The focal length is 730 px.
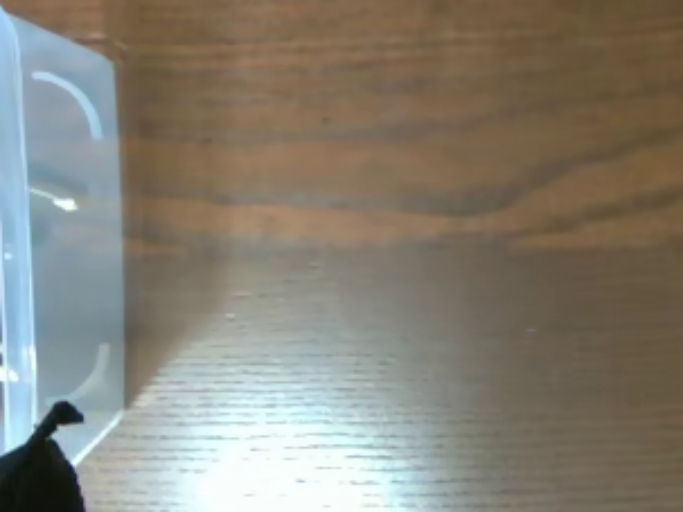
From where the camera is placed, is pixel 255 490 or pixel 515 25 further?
pixel 255 490

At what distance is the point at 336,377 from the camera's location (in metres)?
0.323

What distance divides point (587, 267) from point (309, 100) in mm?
136

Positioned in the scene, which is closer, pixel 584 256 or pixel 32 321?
pixel 32 321

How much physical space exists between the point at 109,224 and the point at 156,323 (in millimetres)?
48

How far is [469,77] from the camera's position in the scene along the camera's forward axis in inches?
11.70

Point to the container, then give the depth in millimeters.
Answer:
[57,215], 278 millimeters

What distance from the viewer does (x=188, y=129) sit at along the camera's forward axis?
12.60 inches

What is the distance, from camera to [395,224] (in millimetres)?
310

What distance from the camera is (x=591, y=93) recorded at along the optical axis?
290mm

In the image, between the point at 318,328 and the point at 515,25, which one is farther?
the point at 318,328

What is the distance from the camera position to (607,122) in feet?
0.952

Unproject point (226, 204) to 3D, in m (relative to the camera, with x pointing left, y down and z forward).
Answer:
(0.048, -0.023, 0.321)

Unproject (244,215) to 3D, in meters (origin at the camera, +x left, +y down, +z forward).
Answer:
(0.040, -0.018, 0.321)

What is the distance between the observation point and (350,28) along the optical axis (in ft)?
0.994

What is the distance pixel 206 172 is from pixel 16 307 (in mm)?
105

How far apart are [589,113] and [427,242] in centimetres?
8.6

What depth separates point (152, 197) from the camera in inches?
12.87
